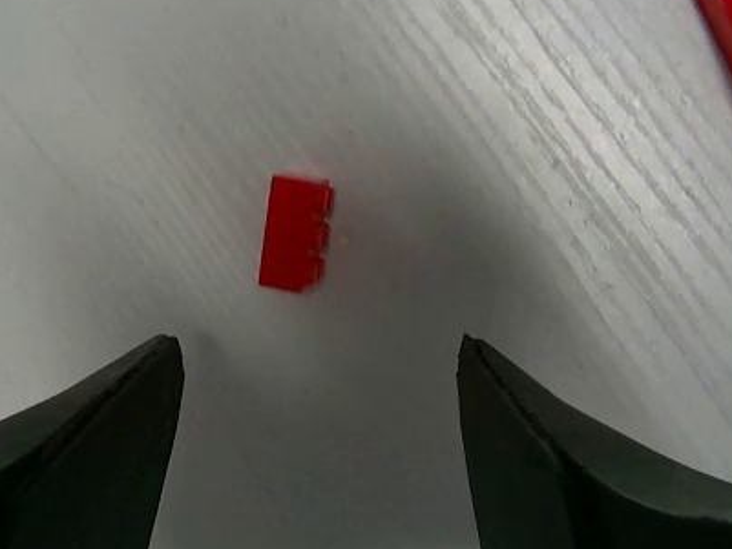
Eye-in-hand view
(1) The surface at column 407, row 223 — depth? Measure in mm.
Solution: Close to 160 mm.
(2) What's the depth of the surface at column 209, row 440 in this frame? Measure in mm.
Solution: 176 mm from the camera.
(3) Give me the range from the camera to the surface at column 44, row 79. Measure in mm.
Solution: The camera is 165 mm from the surface at column 44, row 79.
